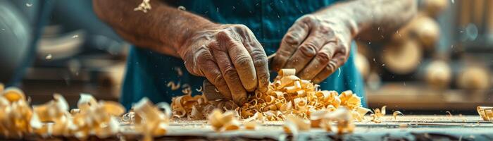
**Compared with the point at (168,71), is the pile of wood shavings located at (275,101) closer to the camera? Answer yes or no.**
yes

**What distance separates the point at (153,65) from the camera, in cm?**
I'd estimate 185.5 centimetres.

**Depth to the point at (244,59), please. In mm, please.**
Roughly 1397 millimetres.

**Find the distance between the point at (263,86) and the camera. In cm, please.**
Somewhere near 142.6 centimetres.

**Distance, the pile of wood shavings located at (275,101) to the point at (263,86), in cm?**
Around 2.9 centimetres, point to point.

